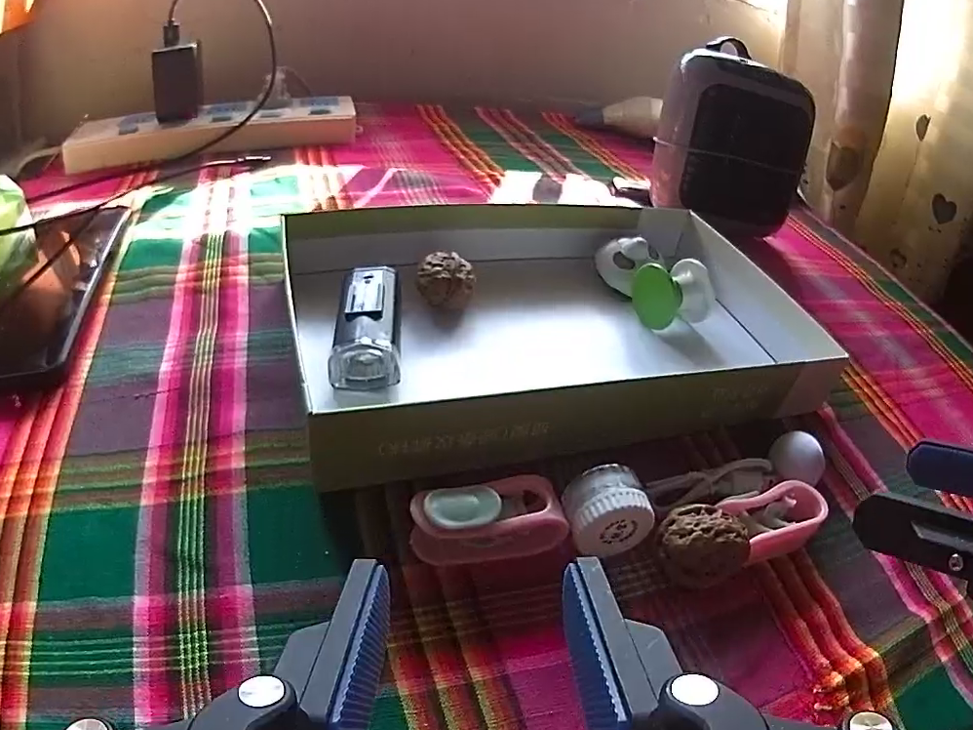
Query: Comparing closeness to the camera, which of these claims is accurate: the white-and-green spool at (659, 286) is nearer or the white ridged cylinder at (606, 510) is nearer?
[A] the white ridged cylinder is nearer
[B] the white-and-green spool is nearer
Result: A
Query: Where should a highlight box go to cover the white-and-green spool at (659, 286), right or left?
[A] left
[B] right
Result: B
